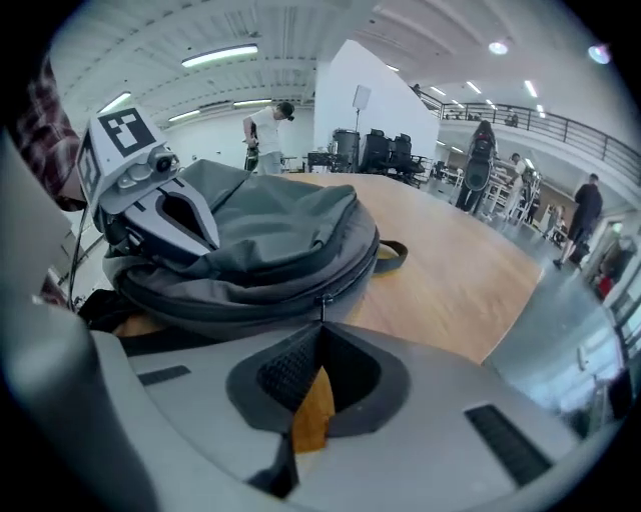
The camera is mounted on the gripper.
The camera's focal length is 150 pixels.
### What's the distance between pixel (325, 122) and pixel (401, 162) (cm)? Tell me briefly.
187 centimeters or so.

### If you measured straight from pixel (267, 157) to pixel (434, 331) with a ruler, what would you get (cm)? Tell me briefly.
I'd say 239 centimeters.

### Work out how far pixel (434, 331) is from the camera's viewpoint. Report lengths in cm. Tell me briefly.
It's roughly 14 centimeters from the lens.

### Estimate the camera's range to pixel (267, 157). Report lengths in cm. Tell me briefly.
186 centimeters, roughly.

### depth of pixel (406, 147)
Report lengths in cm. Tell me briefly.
I'd say 284 centimeters.

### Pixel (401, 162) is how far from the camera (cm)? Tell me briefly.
About 290 centimeters from the camera.

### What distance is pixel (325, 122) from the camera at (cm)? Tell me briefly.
It's roughly 263 centimeters from the lens.

